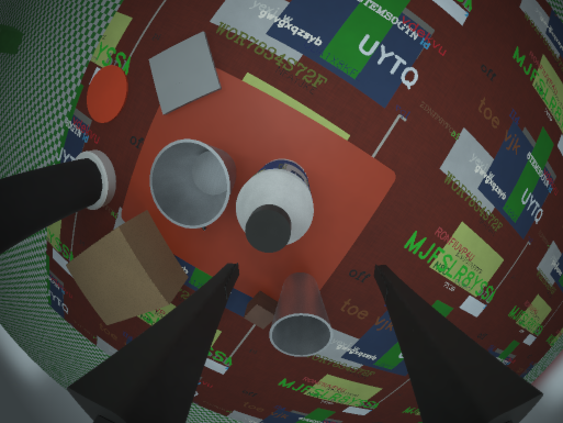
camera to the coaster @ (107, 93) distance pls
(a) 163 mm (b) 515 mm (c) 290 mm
(c)
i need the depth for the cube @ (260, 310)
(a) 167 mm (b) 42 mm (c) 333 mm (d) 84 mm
(c)
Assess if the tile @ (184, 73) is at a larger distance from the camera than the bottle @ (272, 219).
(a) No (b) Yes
(b)
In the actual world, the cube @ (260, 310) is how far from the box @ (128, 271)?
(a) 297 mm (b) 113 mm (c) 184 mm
(c)
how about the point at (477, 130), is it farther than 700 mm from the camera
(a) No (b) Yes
(a)
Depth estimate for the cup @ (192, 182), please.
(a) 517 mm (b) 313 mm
(b)
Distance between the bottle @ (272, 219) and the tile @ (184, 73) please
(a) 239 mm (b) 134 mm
(a)
